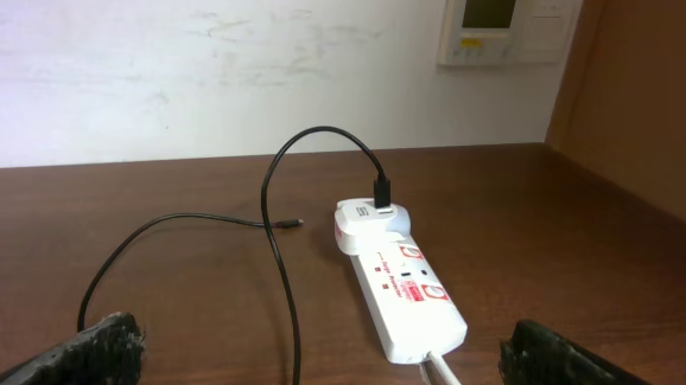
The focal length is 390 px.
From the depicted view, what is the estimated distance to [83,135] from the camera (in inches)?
21.28

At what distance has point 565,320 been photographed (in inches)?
13.30

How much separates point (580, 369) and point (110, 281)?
383 mm

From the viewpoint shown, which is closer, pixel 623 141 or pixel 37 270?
pixel 37 270

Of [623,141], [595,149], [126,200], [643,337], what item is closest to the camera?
[643,337]

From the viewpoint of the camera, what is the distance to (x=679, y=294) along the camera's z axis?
14.83 inches

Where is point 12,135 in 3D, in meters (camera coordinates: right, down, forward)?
(-0.464, -0.080, 0.518)

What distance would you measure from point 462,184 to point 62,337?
0.494 meters

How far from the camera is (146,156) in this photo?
0.577 metres

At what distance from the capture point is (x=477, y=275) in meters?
0.386

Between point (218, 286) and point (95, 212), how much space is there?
0.215 m

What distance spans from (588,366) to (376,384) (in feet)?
0.751

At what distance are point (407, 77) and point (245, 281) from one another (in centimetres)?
41.9

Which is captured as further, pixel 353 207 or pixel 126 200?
pixel 126 200

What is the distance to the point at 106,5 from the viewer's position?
476 mm

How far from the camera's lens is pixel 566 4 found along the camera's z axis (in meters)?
0.614

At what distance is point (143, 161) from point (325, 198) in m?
0.294

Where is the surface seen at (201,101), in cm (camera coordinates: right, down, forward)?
(-20.9, -13.5, 55.9)

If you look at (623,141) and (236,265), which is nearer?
(236,265)

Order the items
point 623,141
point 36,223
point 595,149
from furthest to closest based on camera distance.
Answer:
point 595,149
point 623,141
point 36,223

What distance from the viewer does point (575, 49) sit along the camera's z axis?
64.9 cm

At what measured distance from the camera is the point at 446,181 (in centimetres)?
56.9

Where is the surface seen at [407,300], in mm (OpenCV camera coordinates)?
(52, 87, 311)
